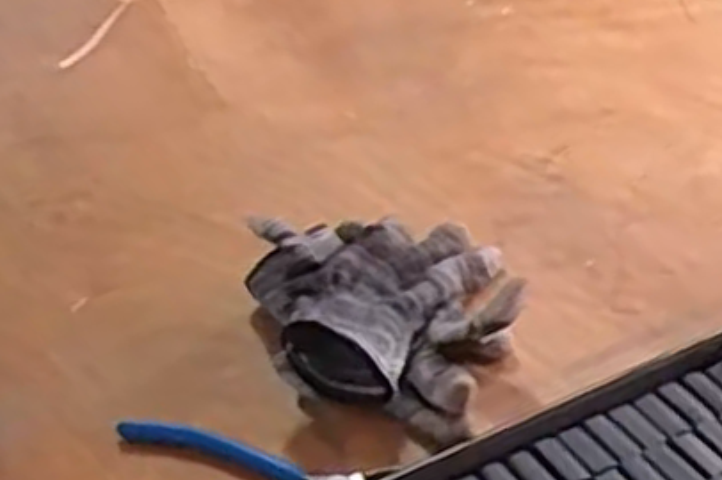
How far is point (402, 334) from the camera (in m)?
0.605
